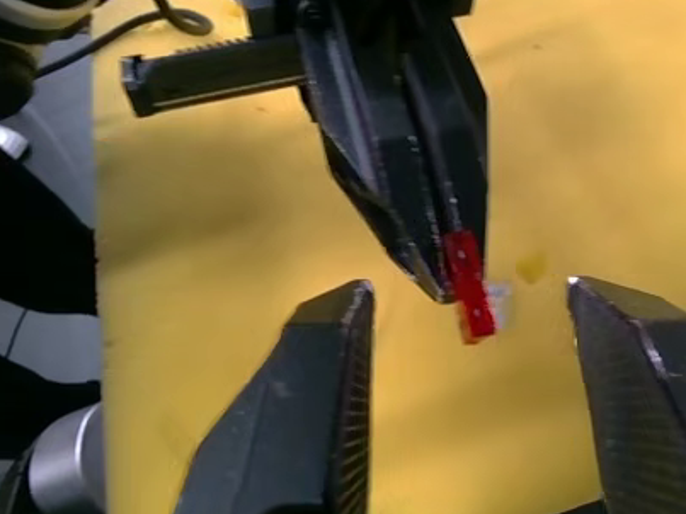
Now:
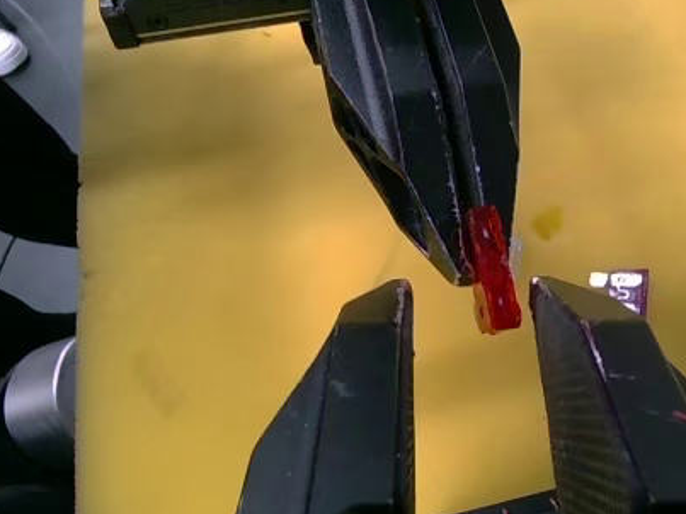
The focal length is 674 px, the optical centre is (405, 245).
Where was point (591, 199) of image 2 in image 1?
[571, 243]
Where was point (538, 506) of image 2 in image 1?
out of view
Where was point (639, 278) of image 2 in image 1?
hidden
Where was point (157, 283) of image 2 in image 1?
[175, 348]
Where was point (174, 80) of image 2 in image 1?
[180, 158]
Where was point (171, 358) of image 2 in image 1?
[191, 418]
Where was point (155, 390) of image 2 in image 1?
[179, 449]
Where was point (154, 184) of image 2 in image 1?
[167, 256]
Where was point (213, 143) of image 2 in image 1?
[220, 215]
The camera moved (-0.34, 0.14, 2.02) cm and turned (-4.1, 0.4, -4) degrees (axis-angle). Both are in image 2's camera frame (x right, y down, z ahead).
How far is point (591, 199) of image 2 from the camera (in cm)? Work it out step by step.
Same point in image 1: (571, 243)
Lens distortion: small
Corrected for the turn = (571, 243) rotated by (4.1, -0.4, 4) degrees = (568, 206)
Disparity in x = 568 - 591 = -23 px
Pixels from centre = 568 - 405 = 163 px
Depth = (focal length × move right - pixels from centre × move ahead) / disparity = (674 × (-0.34) - 163 × 2.02) / (-23) = (-229.16 - 329.26) / (-23) = -558.42 / (-23) = 24.3 cm
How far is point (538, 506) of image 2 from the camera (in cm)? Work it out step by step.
Same point in image 1: out of view, so can't triangulate
Depth by eye ≈ 18.4 cm
